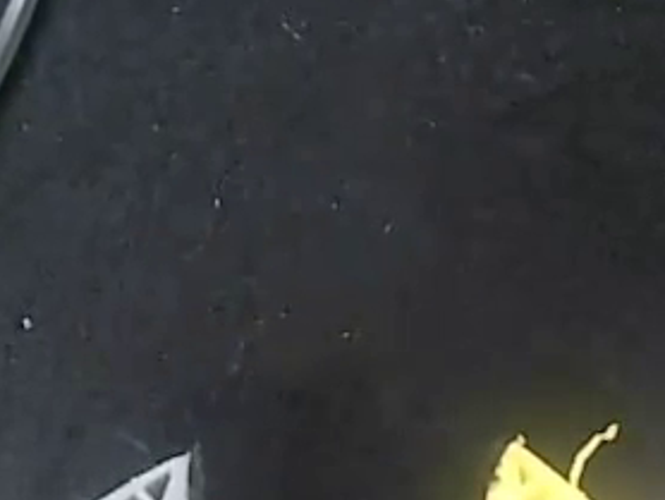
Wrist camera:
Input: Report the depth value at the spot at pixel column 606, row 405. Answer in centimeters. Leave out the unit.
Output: 17.1
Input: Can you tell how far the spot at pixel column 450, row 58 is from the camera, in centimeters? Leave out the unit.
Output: 18.4
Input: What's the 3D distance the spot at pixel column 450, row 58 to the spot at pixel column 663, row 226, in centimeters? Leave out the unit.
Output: 4.5
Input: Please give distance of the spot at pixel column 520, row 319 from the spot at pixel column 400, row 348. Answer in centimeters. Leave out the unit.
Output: 2.0
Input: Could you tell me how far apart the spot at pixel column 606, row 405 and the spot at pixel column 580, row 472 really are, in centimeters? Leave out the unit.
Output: 1.2
